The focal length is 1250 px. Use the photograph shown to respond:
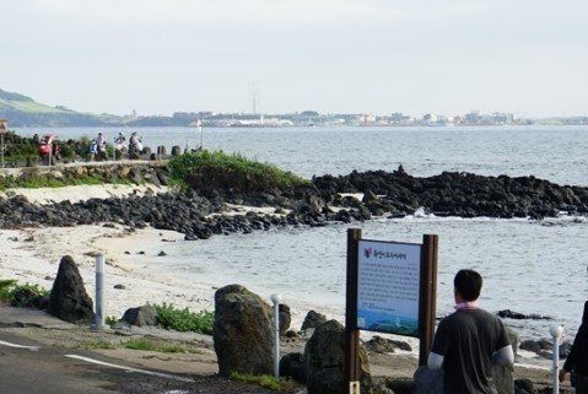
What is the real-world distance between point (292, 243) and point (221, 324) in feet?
121

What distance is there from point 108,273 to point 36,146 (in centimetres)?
3474

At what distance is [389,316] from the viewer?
14032 mm

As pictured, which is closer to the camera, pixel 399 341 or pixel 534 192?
pixel 399 341

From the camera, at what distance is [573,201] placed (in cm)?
7390

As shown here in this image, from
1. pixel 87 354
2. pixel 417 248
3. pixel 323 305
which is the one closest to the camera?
pixel 417 248

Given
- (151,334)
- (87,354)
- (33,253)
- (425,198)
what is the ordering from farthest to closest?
(425,198), (33,253), (151,334), (87,354)

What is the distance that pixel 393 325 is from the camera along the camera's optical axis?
1396 centimetres

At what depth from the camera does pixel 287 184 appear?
73954 millimetres

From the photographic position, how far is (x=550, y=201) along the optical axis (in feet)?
243

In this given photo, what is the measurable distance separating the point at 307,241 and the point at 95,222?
9.36m

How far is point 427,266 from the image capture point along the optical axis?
45.2ft

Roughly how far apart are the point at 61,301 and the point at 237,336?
6.25 meters

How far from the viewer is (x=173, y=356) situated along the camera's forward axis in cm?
1802

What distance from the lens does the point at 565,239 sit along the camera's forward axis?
181ft

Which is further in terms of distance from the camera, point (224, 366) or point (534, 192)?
point (534, 192)

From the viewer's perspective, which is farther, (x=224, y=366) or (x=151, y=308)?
(x=151, y=308)

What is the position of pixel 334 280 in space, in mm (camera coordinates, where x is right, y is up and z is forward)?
(1305, -2700, 40617)

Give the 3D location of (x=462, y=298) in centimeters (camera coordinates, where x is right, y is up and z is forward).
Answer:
(123, -75, 926)

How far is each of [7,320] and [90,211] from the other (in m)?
37.0

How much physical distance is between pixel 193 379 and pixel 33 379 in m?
1.96

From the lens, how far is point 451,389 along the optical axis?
911cm

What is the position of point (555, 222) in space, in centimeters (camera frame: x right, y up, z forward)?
(1320, -130, 6408)
